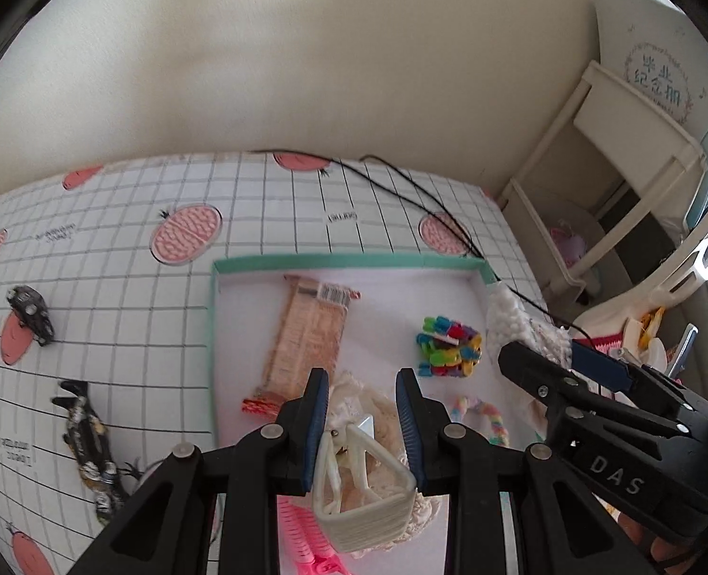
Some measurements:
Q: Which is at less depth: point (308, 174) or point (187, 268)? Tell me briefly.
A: Checking point (308, 174) against point (187, 268), the one with less depth is point (187, 268).
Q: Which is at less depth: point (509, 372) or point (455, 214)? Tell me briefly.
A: Checking point (509, 372) against point (455, 214), the one with less depth is point (509, 372).
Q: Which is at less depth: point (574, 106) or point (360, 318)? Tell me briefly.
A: Checking point (574, 106) against point (360, 318), the one with less depth is point (360, 318).
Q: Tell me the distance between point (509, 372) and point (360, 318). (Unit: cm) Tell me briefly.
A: The actual distance between point (509, 372) and point (360, 318) is close to 11.5 centimeters.
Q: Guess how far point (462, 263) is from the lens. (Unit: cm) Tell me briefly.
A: From where the picture was taken, point (462, 263) is about 24.5 centimeters away.
